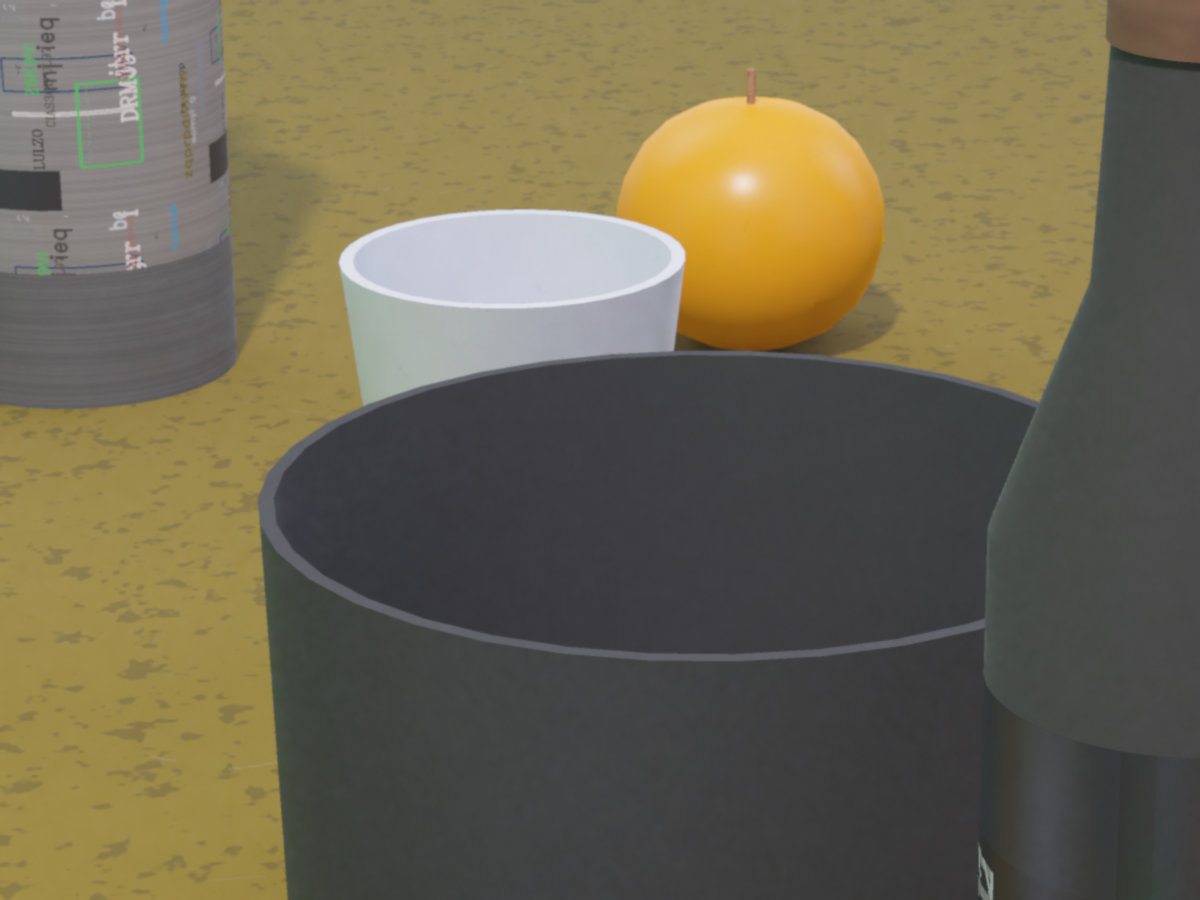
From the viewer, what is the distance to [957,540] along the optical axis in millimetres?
757

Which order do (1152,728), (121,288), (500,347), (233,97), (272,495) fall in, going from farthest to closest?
1. (233,97)
2. (121,288)
3. (500,347)
4. (272,495)
5. (1152,728)

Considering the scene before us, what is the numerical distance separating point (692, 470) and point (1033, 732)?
24.7 cm

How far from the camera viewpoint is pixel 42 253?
1.018 metres

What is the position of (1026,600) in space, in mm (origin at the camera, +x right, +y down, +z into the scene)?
(62, 22, 530)

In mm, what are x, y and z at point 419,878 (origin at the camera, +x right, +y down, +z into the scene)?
(-32, 76, 646)

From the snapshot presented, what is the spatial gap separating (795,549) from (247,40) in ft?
2.429

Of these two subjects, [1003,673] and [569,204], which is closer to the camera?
[1003,673]

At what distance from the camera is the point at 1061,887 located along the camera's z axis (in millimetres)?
538

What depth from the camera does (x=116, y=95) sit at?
100.6cm

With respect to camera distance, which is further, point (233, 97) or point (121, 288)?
point (233, 97)

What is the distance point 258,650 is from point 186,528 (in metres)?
0.087

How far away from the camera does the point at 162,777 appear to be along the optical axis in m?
0.795

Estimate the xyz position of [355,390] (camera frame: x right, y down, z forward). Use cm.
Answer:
(-7.1, -1.7, 104.6)

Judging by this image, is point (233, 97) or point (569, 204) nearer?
point (569, 204)

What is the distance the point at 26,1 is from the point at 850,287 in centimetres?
25.0

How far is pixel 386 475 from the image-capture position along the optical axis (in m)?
0.743

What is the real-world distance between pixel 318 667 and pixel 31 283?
15.54 inches

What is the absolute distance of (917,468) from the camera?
759mm

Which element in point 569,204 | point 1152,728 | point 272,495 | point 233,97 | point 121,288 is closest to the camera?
point 1152,728

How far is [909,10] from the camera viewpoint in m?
1.508

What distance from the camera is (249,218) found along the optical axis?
1.219 metres

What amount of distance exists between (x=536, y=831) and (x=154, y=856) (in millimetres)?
155
